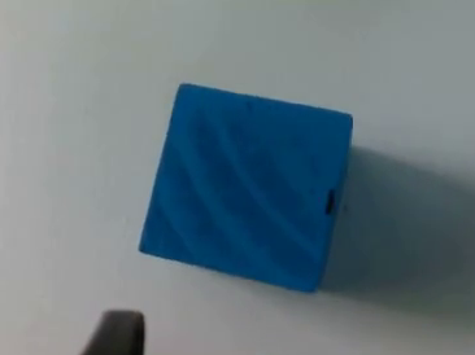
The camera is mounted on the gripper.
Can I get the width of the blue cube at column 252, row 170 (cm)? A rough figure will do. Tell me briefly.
5 centimeters, roughly.
